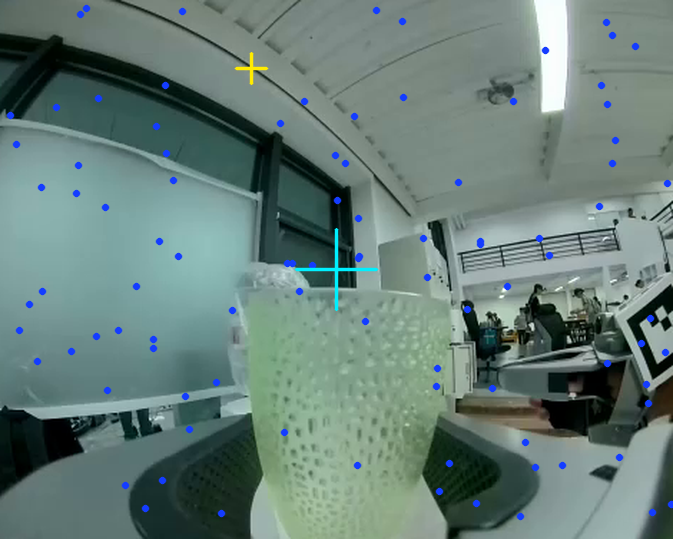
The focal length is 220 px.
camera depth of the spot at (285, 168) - 1.9 m
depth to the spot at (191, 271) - 1.0 m
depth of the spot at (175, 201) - 1.0 m
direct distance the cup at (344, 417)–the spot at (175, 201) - 1.4 m
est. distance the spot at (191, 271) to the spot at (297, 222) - 0.8 m
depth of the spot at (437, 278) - 1.8 m
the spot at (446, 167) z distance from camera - 2.4 m
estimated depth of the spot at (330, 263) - 2.1 m
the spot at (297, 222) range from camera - 1.6 m
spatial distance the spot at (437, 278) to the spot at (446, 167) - 1.5 m
